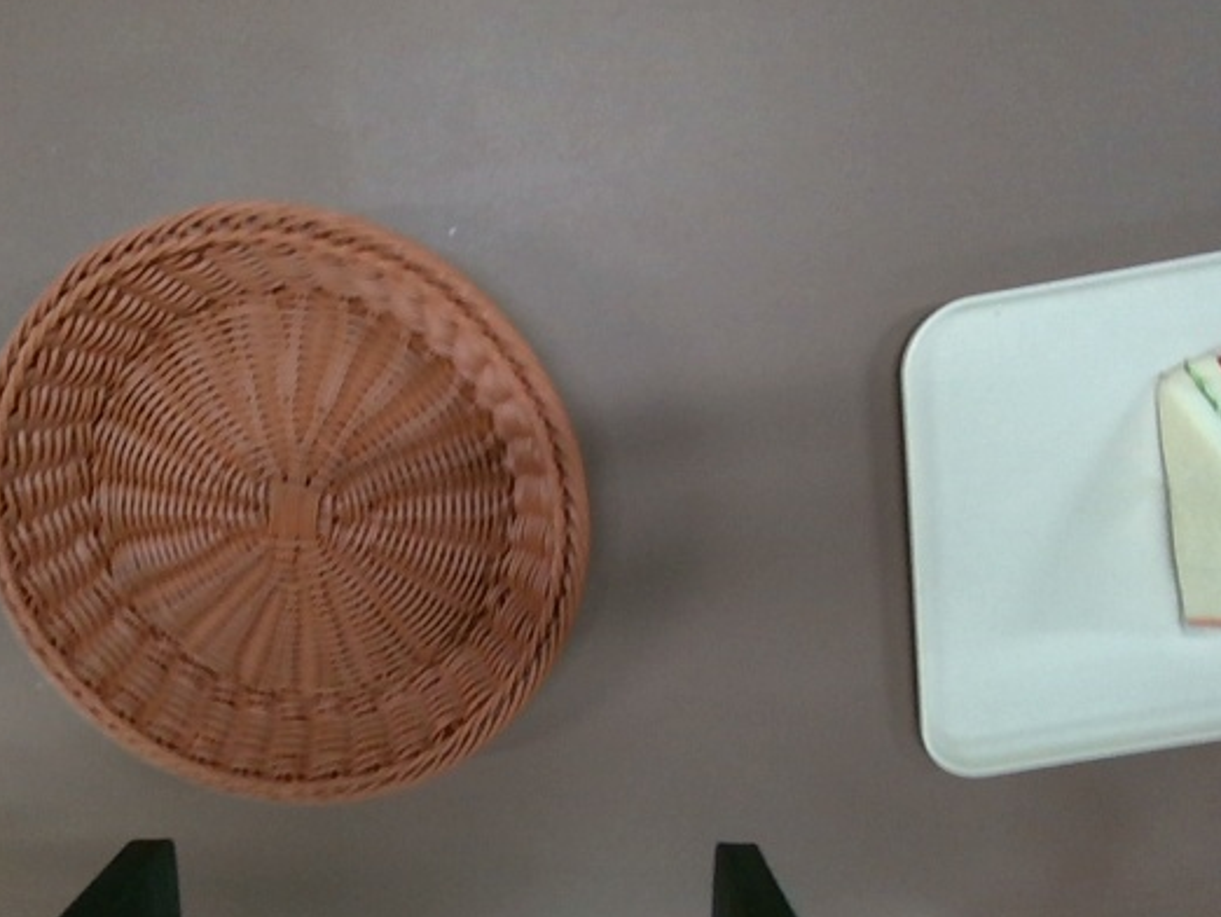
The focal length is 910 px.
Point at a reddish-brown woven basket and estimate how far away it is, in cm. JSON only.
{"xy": [281, 494], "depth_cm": 46.4}
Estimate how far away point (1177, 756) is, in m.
0.522
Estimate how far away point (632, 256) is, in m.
0.443
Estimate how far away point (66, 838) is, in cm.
54.7
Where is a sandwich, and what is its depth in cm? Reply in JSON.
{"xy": [1219, 487], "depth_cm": 45.7}
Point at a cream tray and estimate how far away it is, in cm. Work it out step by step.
Location: (1018, 529)
Opposite edges: (1079, 279), (1105, 756)
Apparent size = √((1105 − 1079)² + (756 − 279)²) = 478 px
Real size ≈ 26.7 cm
Distance = focal length × real size / apparent size = 910 × 26.7 / 478 = 50.8 cm
